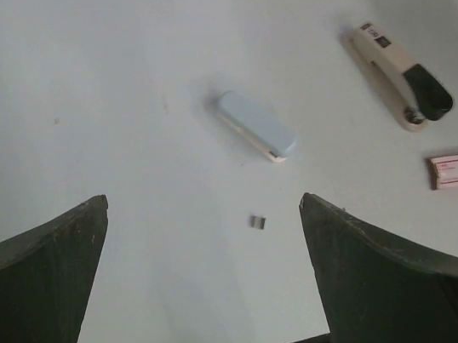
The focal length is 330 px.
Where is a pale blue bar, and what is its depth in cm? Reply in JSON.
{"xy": [257, 125], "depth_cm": 37.5}
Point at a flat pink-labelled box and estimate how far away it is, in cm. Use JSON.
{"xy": [451, 170], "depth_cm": 40.4}
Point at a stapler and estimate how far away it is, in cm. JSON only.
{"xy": [397, 75], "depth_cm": 39.0}
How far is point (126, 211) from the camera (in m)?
0.401
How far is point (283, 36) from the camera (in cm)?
43.6
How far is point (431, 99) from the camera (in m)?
0.369
